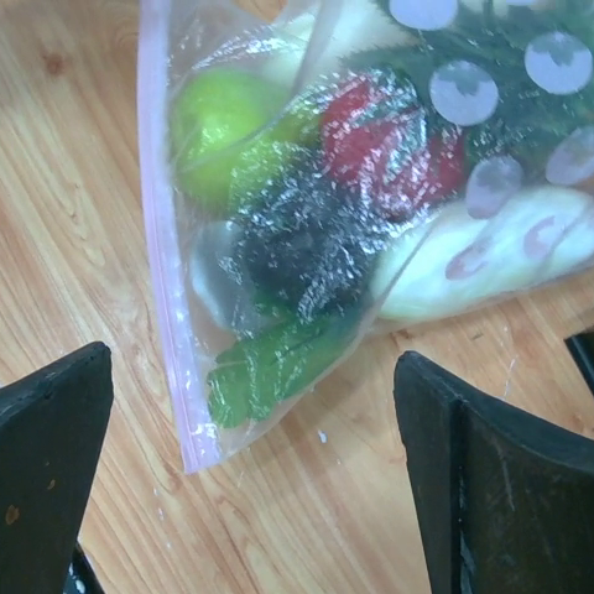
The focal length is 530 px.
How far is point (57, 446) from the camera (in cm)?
11.0
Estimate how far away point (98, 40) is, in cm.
33.1
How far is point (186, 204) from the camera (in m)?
0.253
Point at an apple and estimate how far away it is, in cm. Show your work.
Position in the image: (229, 104)
Endpoints: (179, 188), (276, 85)
Span in pixels = √((276 − 179)² + (188 − 85)²) = 141 px
True span ≈ 6.6 cm
Distance = focal length × true span ÷ span in pixels = 530 × 6.6 ÷ 141 = 24.8 cm
